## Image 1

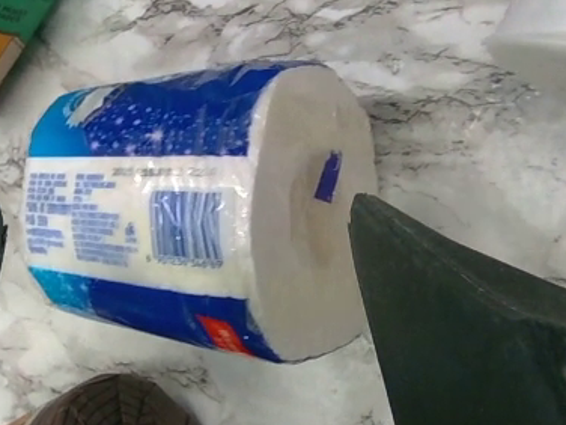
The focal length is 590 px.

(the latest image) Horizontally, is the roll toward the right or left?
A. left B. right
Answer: A. left
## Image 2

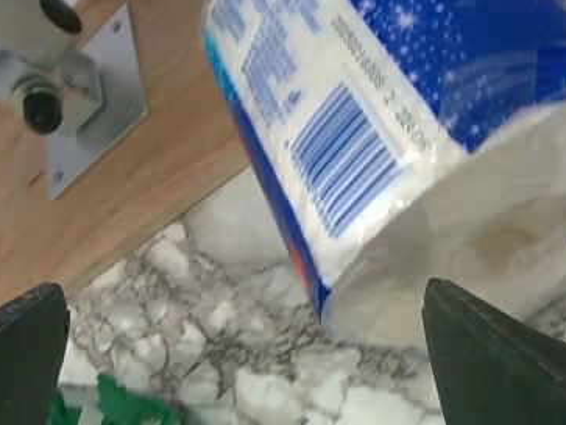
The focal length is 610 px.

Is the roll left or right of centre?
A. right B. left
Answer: A. right
